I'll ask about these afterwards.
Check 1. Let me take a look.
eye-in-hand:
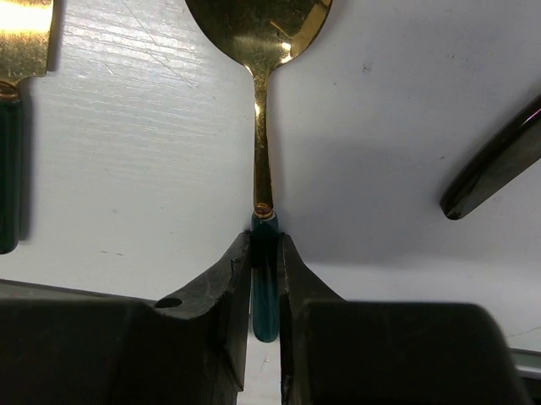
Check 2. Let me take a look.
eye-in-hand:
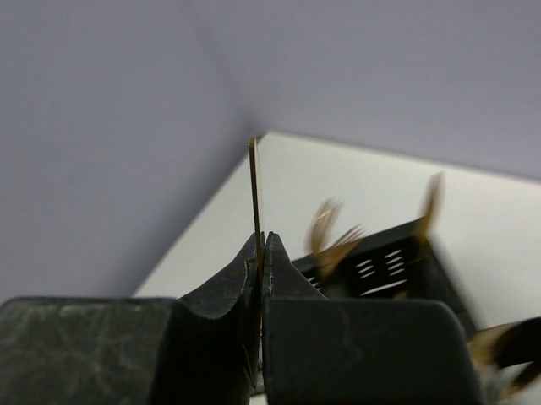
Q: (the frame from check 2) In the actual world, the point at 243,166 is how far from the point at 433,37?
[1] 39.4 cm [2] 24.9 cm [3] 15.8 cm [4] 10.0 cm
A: 1
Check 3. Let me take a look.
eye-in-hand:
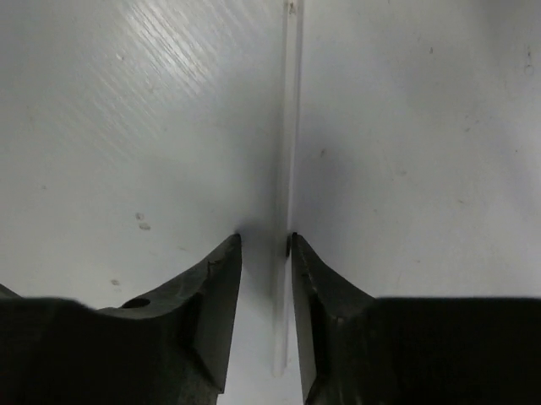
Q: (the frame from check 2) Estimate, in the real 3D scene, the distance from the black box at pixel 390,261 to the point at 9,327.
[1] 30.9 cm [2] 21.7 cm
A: 1
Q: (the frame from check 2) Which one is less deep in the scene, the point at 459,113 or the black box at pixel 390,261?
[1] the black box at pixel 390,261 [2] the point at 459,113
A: 1
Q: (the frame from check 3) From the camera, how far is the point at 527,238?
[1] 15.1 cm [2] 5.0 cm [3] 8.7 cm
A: 1
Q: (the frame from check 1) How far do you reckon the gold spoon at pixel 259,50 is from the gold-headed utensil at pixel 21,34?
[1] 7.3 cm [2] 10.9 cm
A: 1
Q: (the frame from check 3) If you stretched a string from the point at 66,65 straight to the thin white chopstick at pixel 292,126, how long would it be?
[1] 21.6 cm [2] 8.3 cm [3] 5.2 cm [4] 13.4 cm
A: 2
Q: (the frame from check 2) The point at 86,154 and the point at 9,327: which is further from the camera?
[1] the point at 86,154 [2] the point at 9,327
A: 1
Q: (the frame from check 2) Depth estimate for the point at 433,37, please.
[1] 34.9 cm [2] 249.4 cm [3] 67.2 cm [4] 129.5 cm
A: 1
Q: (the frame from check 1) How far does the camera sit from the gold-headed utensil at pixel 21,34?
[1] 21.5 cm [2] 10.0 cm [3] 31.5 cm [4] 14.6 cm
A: 2
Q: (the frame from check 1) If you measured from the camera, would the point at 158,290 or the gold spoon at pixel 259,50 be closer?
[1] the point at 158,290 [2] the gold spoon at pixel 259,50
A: 2
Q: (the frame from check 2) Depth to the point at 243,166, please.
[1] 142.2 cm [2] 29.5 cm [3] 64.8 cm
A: 3
